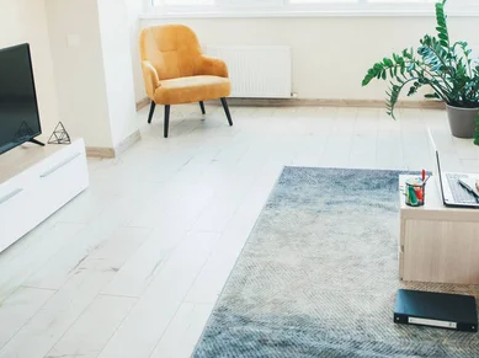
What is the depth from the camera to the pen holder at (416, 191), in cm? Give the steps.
Edge pixels: (415, 176), (415, 206)
Physical span parallel to the image plane ≈ 13.0 cm
Span in the image = 206 - 176 = 30 px
Focal length ≈ 620 px
Distance = focal length · physical span / span in the image = 620 · 13.0 / 30 = 268.7 cm
